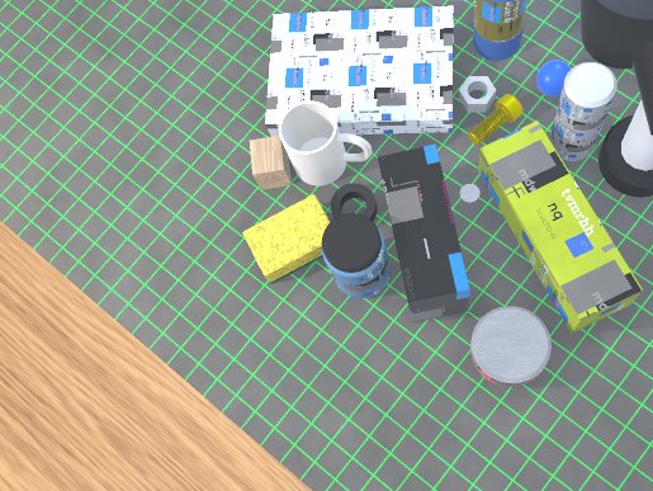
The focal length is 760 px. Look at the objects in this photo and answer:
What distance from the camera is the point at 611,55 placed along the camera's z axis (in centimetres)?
90.2

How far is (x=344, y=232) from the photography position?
0.797m

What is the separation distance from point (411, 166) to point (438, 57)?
7.23 inches

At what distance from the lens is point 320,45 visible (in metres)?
0.968

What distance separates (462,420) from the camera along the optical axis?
32.34 inches

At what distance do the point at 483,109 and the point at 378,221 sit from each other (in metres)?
0.189

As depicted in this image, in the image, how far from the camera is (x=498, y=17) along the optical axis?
876 millimetres

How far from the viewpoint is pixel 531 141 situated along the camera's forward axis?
0.847 metres

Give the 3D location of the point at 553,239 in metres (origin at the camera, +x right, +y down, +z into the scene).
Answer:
(0.243, -0.007, 0.806)

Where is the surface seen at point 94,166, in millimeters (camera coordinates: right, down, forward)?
(-299, -101, 1000)

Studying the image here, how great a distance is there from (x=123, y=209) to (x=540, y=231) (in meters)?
0.512

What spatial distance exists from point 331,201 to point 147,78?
319mm

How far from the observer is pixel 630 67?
925 mm

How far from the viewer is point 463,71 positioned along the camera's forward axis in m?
0.961

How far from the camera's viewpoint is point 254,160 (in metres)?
0.915

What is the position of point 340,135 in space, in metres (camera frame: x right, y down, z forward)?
(0.016, -0.125, 0.872)
